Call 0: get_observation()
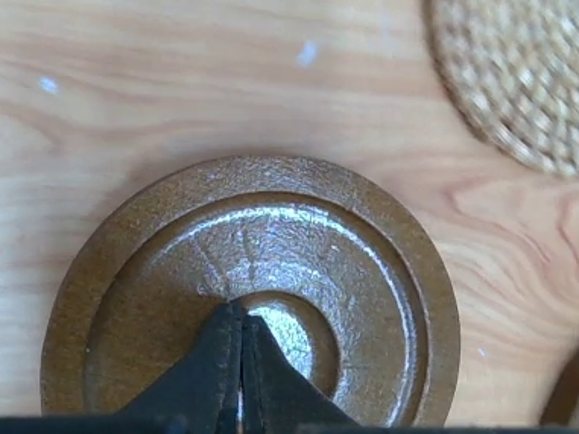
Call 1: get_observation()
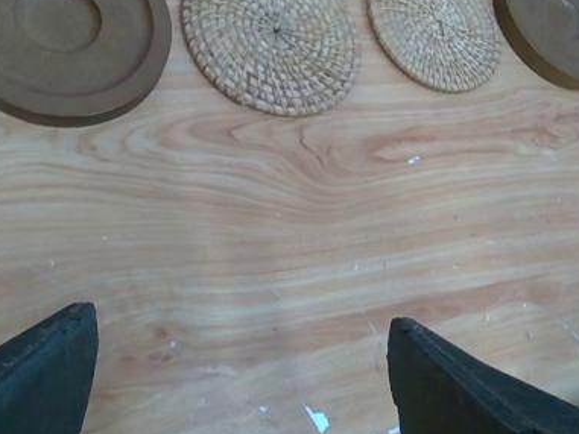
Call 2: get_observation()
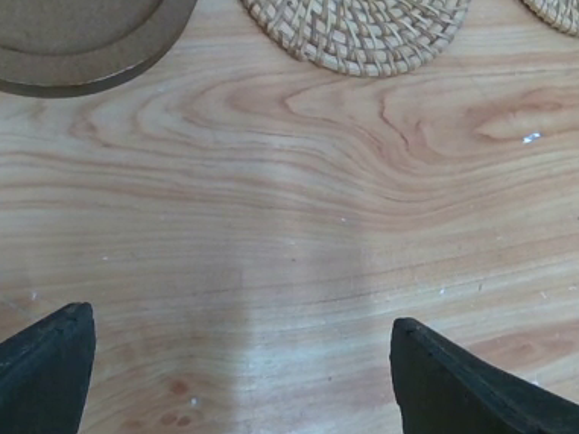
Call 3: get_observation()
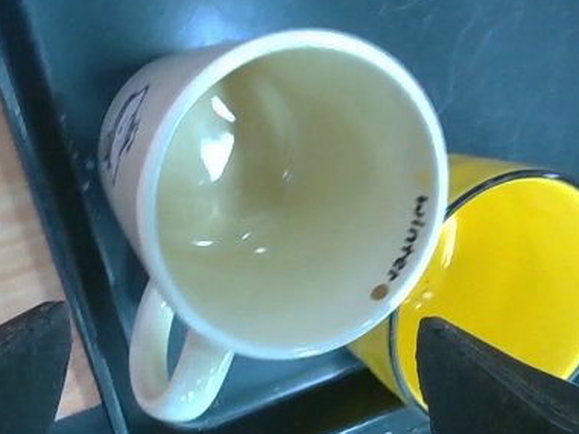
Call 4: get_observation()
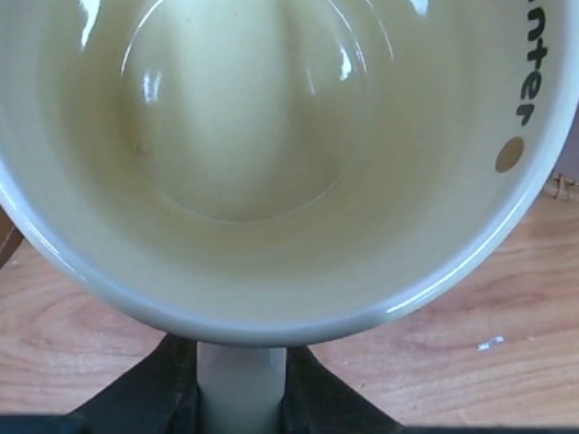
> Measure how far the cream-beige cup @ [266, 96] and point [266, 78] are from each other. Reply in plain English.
4 millimeters or so.
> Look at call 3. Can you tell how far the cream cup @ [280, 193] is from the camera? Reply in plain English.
The cream cup @ [280, 193] sits about 229 millimeters away.
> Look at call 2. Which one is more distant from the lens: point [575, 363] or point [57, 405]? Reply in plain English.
point [575, 363]
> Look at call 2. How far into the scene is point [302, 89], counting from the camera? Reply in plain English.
I'd estimate 227 millimeters.
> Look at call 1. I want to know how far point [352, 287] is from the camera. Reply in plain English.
Point [352, 287] sits about 307 millimeters away.
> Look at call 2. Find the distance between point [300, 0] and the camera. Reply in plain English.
Its depth is about 226 millimeters.
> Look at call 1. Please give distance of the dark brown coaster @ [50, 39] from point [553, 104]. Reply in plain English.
324 millimeters or so.
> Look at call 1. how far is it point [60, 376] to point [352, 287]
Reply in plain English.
I'd say 207 millimeters.
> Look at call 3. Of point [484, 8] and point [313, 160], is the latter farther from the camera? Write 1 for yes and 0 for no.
0
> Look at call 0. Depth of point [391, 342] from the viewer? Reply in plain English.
Somewhere near 158 millimeters.
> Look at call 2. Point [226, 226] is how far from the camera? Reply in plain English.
Around 208 millimeters.
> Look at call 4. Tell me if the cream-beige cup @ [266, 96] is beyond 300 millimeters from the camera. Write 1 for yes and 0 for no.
0
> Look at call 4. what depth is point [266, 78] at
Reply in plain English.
131 millimeters, roughly.
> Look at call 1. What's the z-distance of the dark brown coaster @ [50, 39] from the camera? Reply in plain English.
I'd say 277 millimeters.
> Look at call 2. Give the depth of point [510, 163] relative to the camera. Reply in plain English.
Its depth is about 255 millimeters.
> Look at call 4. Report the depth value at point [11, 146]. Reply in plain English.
It's roughly 82 millimeters from the lens.
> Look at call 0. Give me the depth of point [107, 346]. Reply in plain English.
It's about 138 millimeters away.
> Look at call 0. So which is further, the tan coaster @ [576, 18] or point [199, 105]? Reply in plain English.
The tan coaster @ [576, 18] is further.
